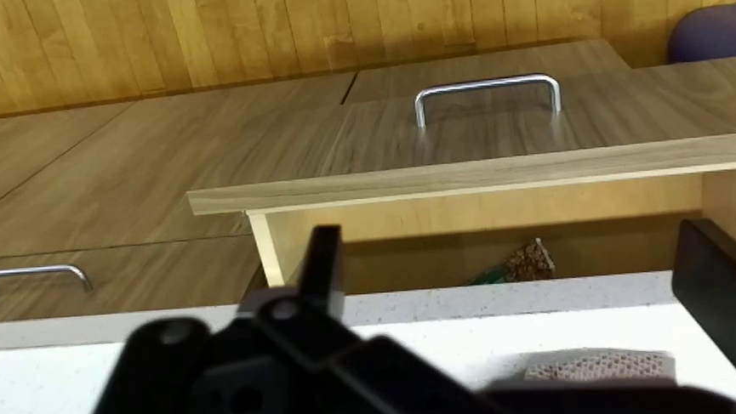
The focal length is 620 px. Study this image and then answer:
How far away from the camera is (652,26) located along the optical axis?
43.96 inches

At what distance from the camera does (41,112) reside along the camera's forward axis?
1.402 meters

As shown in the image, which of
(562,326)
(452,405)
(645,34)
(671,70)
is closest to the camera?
(452,405)

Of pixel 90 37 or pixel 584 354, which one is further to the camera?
pixel 90 37

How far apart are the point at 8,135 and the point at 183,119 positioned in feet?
1.219

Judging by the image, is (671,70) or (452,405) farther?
(671,70)

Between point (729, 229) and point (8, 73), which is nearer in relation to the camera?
point (729, 229)

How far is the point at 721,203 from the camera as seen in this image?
46.3 centimetres

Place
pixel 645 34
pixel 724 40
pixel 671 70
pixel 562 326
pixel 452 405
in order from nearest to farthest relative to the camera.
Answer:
pixel 452 405, pixel 562 326, pixel 671 70, pixel 724 40, pixel 645 34

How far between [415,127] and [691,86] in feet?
0.715

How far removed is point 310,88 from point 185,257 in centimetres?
52.4

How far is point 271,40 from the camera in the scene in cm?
124.2

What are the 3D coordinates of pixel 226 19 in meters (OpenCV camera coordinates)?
(-0.280, -0.374, 1.238)

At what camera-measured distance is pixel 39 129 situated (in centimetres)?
117.3

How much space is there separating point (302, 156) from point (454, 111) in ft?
0.436

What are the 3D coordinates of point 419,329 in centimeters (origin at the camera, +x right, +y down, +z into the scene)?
(3.5, 8.3, 42.8)

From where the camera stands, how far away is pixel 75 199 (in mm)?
813

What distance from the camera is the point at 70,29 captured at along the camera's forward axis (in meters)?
1.304

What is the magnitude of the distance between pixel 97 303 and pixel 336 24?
2.611ft

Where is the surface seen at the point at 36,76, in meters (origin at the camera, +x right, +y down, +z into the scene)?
(-0.713, -0.281, 1.363)

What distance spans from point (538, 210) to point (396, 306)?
0.549 ft

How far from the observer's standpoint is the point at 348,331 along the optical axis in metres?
0.110

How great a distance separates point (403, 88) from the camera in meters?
0.993
